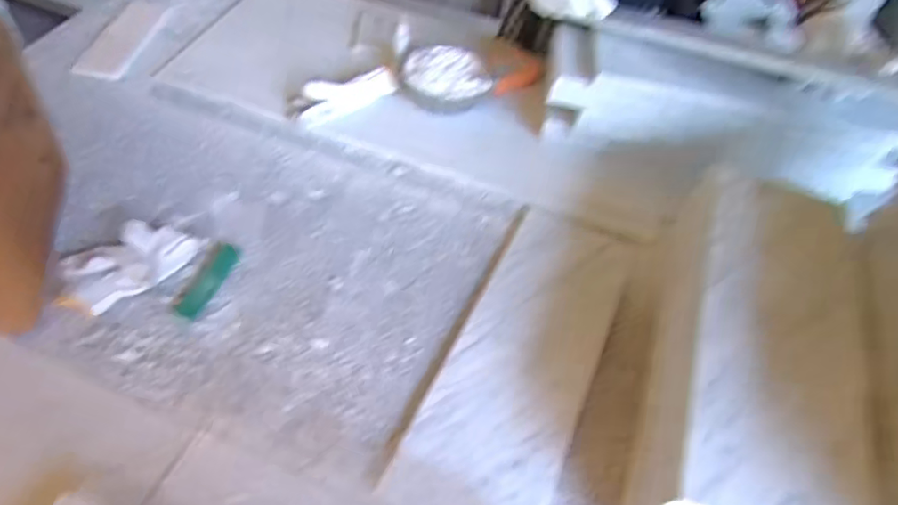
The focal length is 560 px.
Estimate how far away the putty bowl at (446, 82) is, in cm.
93.5
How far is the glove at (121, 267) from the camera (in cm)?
67.6
